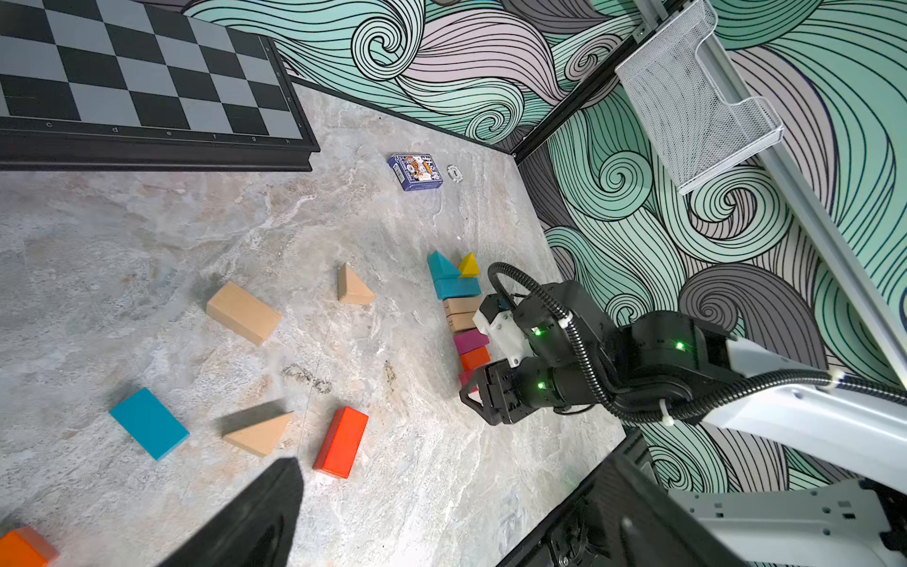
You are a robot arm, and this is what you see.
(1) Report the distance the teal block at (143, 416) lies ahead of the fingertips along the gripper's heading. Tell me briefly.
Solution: The gripper's remaining advance to be level with the teal block at (143, 416) is 11.7 centimetres.
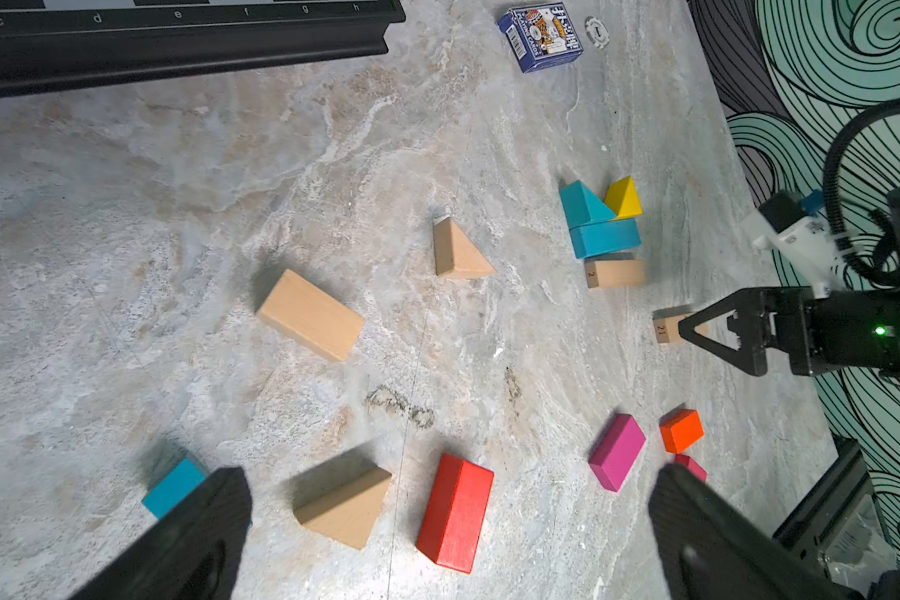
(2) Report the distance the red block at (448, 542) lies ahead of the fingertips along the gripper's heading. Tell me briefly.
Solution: The gripper's remaining advance to be level with the red block at (448, 542) is 9.4 centimetres.
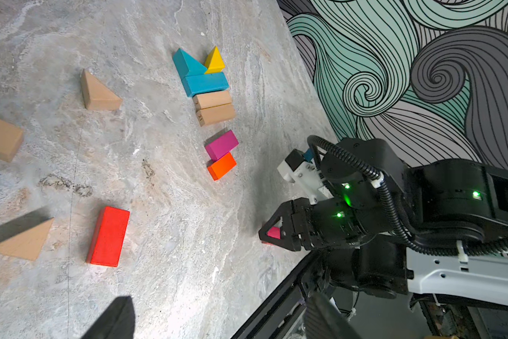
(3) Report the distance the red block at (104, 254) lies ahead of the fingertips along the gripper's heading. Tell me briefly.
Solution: The gripper's remaining advance to be level with the red block at (104, 254) is 14.3 centimetres.
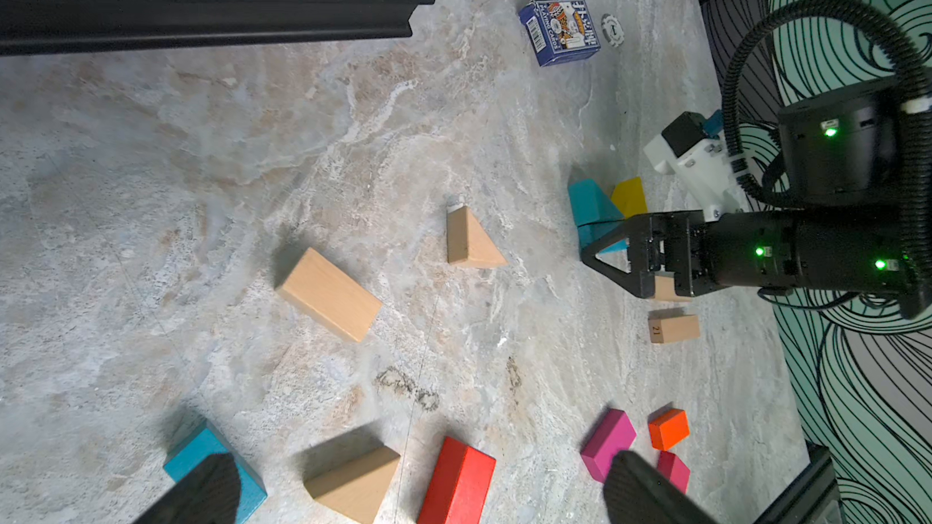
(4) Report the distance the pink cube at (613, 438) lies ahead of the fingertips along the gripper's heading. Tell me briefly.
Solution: The gripper's remaining advance to be level with the pink cube at (613, 438) is 17.9 centimetres.
